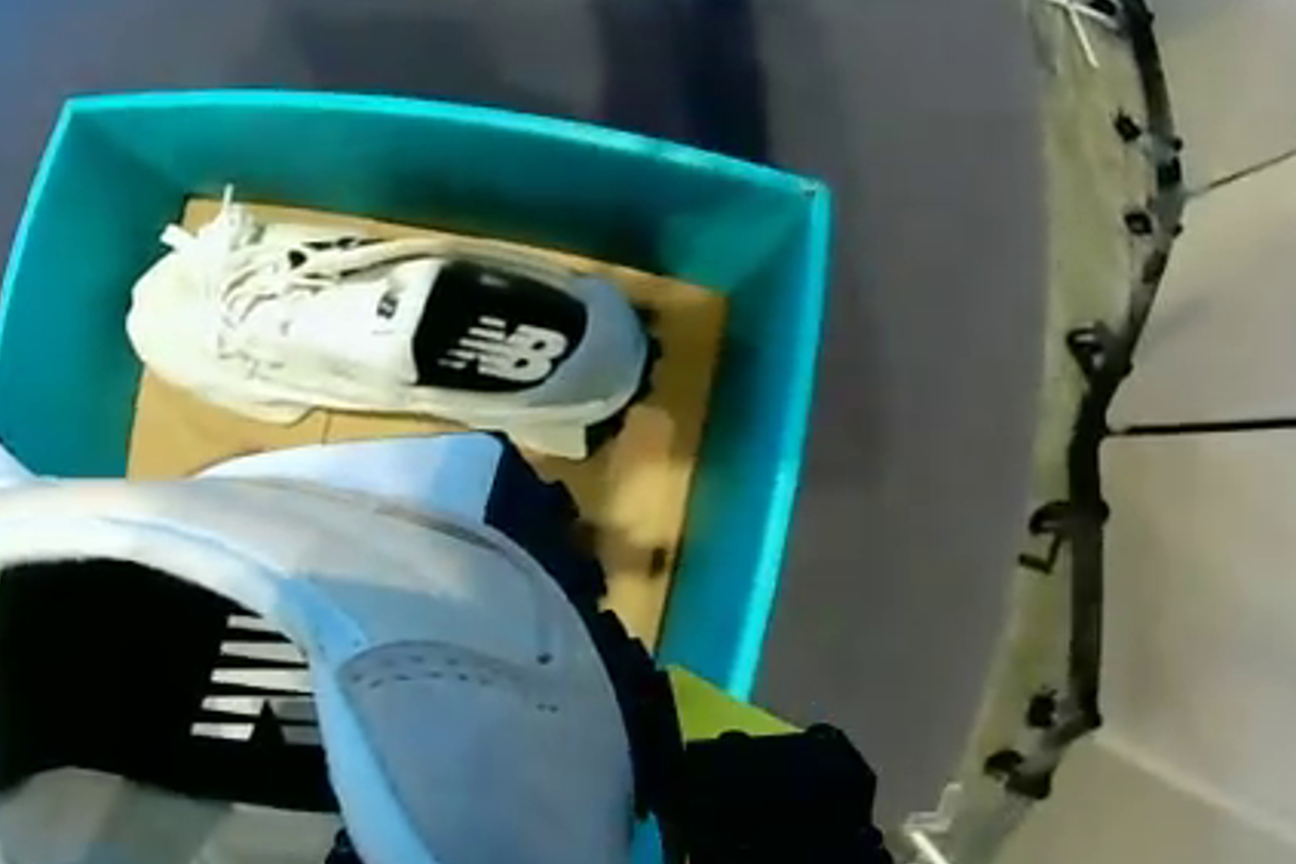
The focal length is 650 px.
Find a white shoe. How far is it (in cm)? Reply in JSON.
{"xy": [387, 332], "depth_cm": 24.4}
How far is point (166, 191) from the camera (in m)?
0.321
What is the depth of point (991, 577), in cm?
37.5
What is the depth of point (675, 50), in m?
0.377
